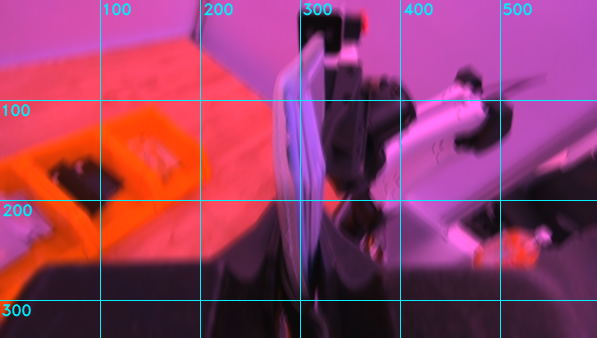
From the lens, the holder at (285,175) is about 8.8cm away.
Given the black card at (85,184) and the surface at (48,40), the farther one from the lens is the surface at (48,40).
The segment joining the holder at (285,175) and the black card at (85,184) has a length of 53.5cm.
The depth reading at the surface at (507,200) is 213.2cm.
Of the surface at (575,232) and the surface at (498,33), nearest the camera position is the surface at (498,33).
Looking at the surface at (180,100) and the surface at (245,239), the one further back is the surface at (180,100).
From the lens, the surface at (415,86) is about 79.0cm away.
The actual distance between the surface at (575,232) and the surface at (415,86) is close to 180.8cm.
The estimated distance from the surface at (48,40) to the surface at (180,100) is 28.4cm.
